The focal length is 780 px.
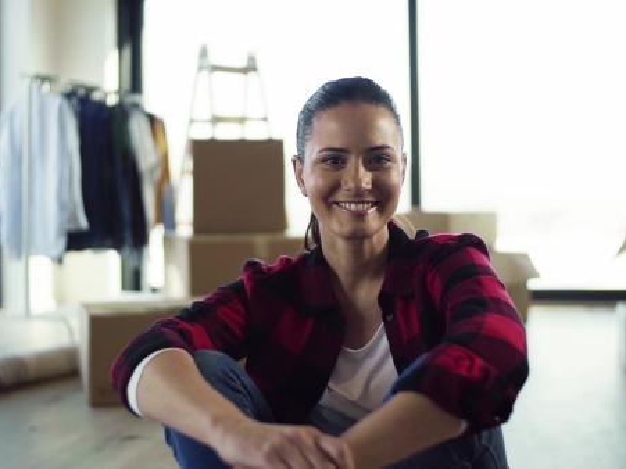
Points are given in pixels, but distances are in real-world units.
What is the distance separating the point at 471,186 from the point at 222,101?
167 cm

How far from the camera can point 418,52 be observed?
16.0ft

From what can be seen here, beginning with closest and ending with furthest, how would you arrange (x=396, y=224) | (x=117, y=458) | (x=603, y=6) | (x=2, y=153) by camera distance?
(x=396, y=224)
(x=117, y=458)
(x=2, y=153)
(x=603, y=6)

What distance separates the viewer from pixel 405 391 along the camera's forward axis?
35.3 inches

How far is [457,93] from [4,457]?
3.69m

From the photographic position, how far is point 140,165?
3.99 metres

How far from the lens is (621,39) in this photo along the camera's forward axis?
4.60 m

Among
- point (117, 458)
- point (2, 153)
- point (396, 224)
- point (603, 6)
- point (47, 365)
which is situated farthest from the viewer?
point (603, 6)

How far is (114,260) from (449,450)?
15.0ft

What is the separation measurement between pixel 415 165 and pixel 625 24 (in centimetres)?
146

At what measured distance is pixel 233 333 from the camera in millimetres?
1190

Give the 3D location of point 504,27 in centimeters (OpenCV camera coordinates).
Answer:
(117, -126, 477)

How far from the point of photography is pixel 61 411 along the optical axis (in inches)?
92.2

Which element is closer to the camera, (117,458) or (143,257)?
(117,458)

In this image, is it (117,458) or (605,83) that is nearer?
(117,458)

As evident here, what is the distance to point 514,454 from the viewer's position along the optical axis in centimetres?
191

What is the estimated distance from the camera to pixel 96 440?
6.67 ft

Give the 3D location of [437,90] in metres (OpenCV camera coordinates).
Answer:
(0.78, -0.90, 4.89)

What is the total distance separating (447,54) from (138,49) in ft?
6.84

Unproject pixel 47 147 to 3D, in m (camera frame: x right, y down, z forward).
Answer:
(-1.26, -0.41, 3.68)

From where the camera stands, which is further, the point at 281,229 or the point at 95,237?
the point at 95,237

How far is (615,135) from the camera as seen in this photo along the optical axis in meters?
4.64

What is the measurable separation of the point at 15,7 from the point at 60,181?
1.60 m
